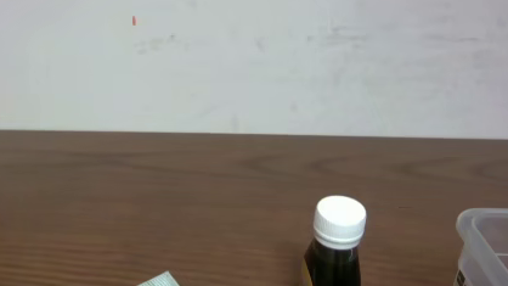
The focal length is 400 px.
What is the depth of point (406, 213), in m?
0.419
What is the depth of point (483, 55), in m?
0.505
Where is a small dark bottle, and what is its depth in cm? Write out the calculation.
Location: (329, 279)
Edge pixels: (301, 271), (360, 280)
Apparent size = √((360 - 301)² + (280 - 271)²) = 60 px
Actual size ≈ 3.6 cm
Depth = focal length × actual size / apparent size = 400 × 3.6 / 60 = 24.0 cm
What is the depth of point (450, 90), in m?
0.534
